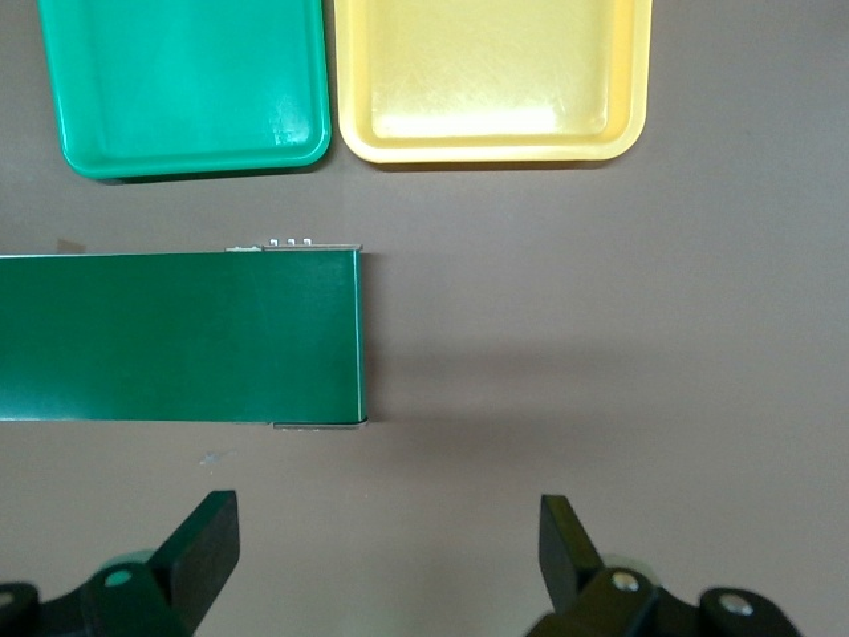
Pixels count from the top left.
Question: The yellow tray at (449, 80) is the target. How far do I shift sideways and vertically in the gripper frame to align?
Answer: right 3.3 centimeters and up 24.1 centimeters

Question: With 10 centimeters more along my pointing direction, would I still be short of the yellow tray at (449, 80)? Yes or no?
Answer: yes

